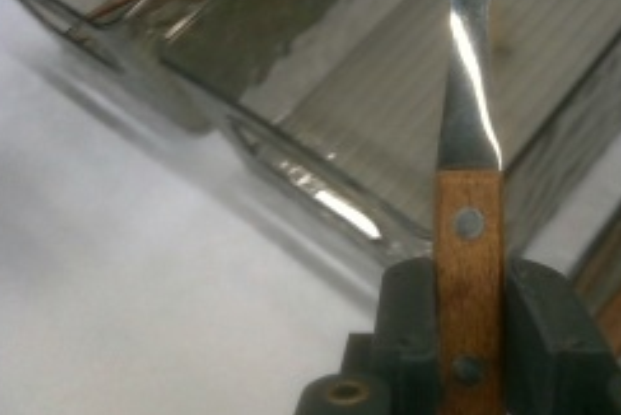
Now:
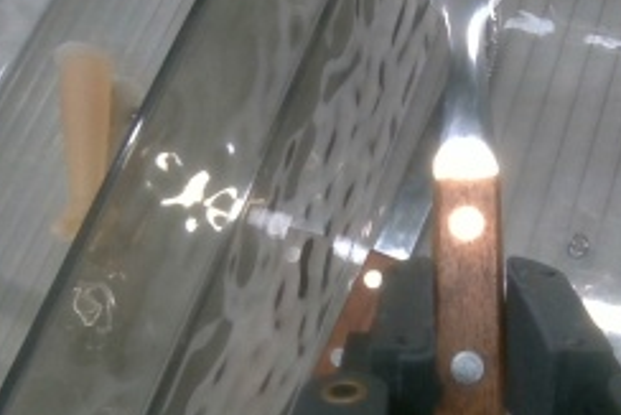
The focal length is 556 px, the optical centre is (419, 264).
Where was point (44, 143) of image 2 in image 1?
[423, 53]
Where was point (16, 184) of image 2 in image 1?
[395, 76]
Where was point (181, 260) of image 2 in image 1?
[582, 139]
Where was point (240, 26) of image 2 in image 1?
out of view
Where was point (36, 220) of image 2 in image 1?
[408, 104]
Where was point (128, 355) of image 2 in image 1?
[537, 189]
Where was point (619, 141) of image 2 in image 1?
out of view
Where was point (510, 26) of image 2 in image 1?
out of view
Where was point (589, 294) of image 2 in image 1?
out of view
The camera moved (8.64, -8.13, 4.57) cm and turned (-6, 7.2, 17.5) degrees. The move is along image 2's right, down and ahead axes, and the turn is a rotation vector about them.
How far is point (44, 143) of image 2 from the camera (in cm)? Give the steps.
Match in image 1: (423, 53)
Lens distortion: small
Corrected for the turn = (423, 53) rotated by (6, -7.2, -17.5) degrees = (275, 1)
Parallax in x = 275 - 44 = 231 px
Pixels from centre = 275 - 419 = -144 px
Depth = (focal length * move right - pixels from centre * move ahead) / parallax = (556 * 8.64 - (-144) * 4.57) / 231 = (4803.84 - (-658.08)) / 231 = 5461.92 / 231 = 23.6 cm
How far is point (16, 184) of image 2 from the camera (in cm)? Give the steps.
Match in image 1: (395, 76)
Lens distortion: small
Corrected for the turn = (395, 76) rotated by (6, -7.2, -17.5) degrees = (254, 33)
Parallax in x = 254 - 16 = 238 px
Pixels from centre = 254 - 419 = -165 px
Depth = (focal length * move right - pixels from centre * move ahead) / parallax = (556 * 8.64 - (-165) * 4.57) / 238 = (4803.84 - (-754.05)) / 238 = 5557.89 / 238 = 23.4 cm
